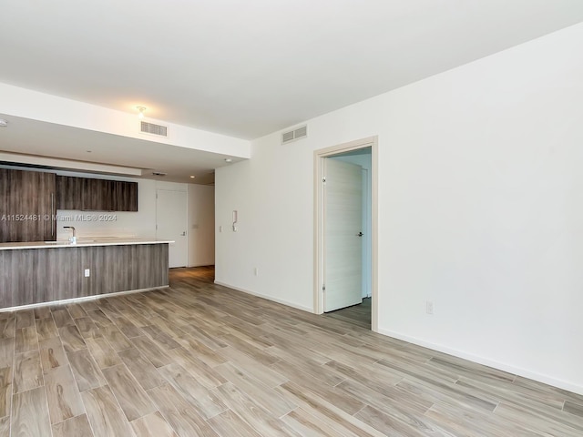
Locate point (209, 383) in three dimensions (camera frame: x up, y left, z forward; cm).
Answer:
(-126, 63, 225)

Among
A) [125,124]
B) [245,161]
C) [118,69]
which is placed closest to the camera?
[118,69]

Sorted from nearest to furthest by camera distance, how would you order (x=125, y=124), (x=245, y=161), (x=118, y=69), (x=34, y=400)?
(x=34, y=400) < (x=118, y=69) < (x=125, y=124) < (x=245, y=161)

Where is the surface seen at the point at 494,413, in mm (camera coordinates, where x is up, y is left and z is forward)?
(-1270, -1317, 1913)

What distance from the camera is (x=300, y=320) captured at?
376 centimetres

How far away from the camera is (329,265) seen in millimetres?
4082

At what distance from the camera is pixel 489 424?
5.94ft

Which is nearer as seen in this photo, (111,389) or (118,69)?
(111,389)

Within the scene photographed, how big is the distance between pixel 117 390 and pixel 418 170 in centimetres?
322

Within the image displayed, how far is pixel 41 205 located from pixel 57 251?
1635mm

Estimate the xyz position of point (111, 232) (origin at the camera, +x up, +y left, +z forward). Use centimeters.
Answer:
(-33, 424, 694)

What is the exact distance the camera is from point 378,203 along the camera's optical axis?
3342mm

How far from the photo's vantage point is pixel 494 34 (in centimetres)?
226

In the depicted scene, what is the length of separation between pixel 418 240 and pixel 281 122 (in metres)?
2.49

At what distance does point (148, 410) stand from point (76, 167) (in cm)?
571

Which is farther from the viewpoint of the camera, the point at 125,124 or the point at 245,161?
the point at 245,161

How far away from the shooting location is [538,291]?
2301mm

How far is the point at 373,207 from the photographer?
3.38 m

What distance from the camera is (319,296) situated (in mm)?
4000

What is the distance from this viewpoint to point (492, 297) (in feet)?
8.27

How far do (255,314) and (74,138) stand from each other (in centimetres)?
342

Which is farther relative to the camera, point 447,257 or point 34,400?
point 447,257

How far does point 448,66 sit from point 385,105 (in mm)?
704
